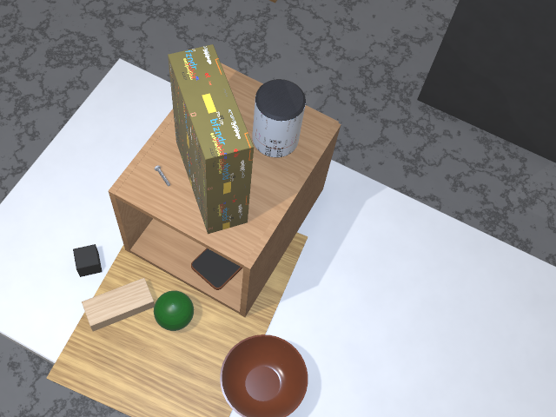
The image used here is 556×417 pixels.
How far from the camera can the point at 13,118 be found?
221.8cm

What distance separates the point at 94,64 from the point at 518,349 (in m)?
1.686

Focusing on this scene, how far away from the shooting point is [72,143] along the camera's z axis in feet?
4.397

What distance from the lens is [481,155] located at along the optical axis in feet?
7.513

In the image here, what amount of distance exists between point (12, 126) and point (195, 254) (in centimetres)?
123.4

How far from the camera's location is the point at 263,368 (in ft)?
3.816

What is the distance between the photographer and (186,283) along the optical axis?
1222mm

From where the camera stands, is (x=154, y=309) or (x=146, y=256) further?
(x=146, y=256)

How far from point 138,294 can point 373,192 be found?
48.3cm

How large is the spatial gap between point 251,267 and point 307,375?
0.230m

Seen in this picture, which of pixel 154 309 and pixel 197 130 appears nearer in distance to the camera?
pixel 197 130

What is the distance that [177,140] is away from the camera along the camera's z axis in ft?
3.520

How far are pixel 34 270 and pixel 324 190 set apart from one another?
54.5 centimetres

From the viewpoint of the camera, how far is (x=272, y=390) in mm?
1148

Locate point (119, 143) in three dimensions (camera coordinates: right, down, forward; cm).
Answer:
(-30.5, -12.5, 134.8)

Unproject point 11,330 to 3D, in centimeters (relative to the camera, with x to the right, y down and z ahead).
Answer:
(-44.4, 20.4, 116.7)

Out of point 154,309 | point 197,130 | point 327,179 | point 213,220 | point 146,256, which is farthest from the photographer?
point 327,179

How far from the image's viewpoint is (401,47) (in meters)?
2.474

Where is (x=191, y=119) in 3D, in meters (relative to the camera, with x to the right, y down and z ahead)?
(-0.107, -0.110, 0.867)

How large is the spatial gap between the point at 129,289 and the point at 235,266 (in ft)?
0.613

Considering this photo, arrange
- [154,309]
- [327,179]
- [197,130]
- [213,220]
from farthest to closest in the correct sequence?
[327,179], [154,309], [213,220], [197,130]

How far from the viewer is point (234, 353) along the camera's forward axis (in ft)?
3.736
